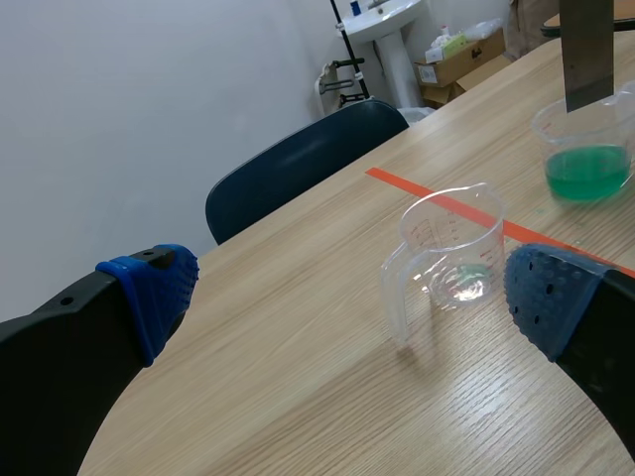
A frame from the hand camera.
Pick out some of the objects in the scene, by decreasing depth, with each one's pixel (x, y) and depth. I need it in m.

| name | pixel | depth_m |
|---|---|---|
| white plastic bag | [413, 116] | 2.266 |
| cardboard box | [437, 97] | 2.263 |
| white plastic bag | [479, 31] | 2.174 |
| cardboard box | [473, 55] | 2.149 |
| white pedestal sink | [382, 24] | 1.946 |
| dark blue chair | [301, 161] | 0.751 |
| red tape strip | [517, 232] | 0.413 |
| clear plastic measuring cup | [452, 238] | 0.396 |
| clear plastic measuring cup | [587, 151] | 0.375 |

